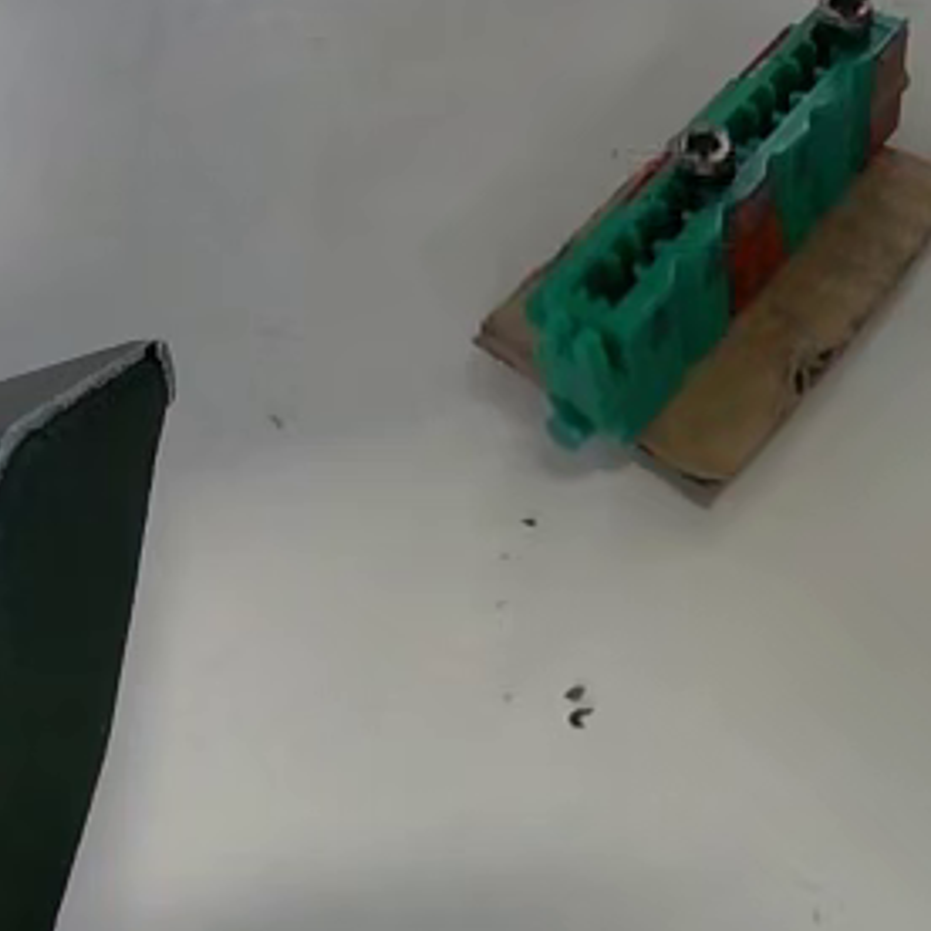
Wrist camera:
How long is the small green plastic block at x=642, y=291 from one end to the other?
Estimated 4.6 cm.

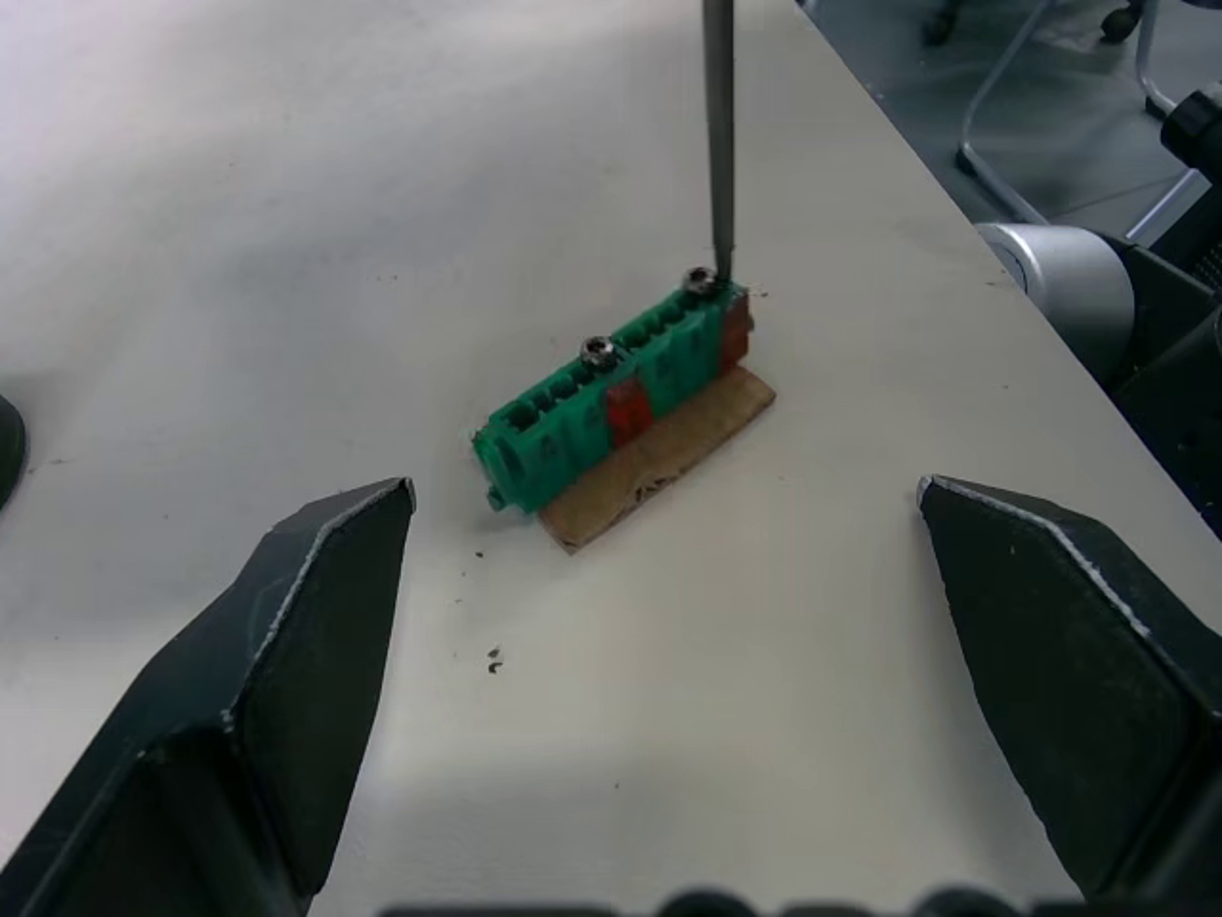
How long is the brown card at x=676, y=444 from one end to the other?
Estimated 4.3 cm.

